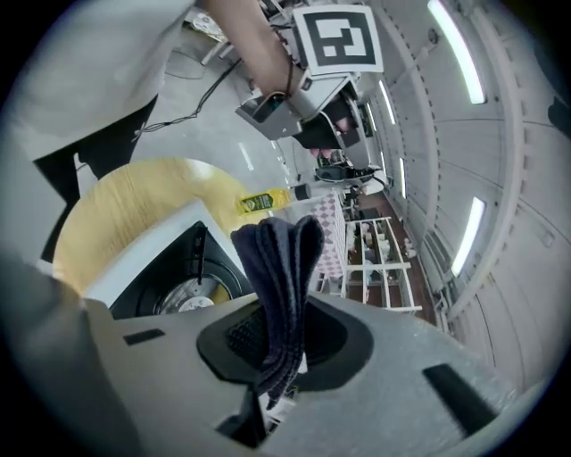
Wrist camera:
Prompt: Find the small yellow bottle and give the pixel.
Response: (263, 203)

Prompt: Compare pixel (255, 142) with pixel (273, 194): which one is closer to the camera? Answer in a sentence.
Response: Pixel (273, 194) sits closer.

Prompt: Is it pixel (361, 153) or pixel (248, 166) that's farther from the camera? Answer in a sentence.
Response: Pixel (248, 166) is the farther one.

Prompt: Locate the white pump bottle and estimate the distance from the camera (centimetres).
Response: I can't answer that: there isn't a white pump bottle in the photo.

